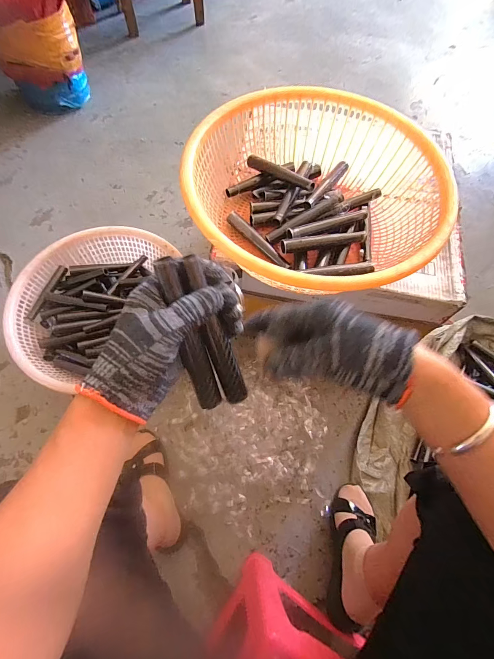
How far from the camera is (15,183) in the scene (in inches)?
38.75

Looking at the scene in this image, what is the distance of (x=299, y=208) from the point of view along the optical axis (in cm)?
57.9

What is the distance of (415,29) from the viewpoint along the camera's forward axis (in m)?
1.401

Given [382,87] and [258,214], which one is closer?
[258,214]

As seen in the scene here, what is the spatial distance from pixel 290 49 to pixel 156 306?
1.529 m

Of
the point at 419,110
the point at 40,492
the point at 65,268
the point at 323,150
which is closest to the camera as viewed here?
the point at 40,492

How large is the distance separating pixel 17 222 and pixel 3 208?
0.219 feet

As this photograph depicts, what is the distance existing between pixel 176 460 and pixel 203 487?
8.3 centimetres

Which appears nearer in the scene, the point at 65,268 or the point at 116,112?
the point at 65,268

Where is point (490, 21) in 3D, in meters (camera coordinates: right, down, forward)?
(1.067, -1.348, 1.398)

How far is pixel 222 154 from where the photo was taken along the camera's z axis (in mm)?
561

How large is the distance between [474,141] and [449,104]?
0.219 metres

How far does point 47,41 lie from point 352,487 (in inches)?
56.32

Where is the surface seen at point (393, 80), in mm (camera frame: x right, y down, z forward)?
(579, -979, 1258)

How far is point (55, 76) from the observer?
990mm

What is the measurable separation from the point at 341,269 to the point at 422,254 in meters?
0.116

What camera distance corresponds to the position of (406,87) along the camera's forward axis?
4.116 feet

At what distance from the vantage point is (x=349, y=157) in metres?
0.614

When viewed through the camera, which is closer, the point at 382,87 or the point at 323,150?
the point at 323,150

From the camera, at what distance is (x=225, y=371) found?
30.8 cm

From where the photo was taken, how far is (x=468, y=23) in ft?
4.586

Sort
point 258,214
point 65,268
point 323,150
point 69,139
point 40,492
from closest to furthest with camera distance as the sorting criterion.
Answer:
1. point 40,492
2. point 258,214
3. point 323,150
4. point 65,268
5. point 69,139

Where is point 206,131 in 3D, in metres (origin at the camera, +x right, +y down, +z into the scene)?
(-0.064, -0.313, 0.506)
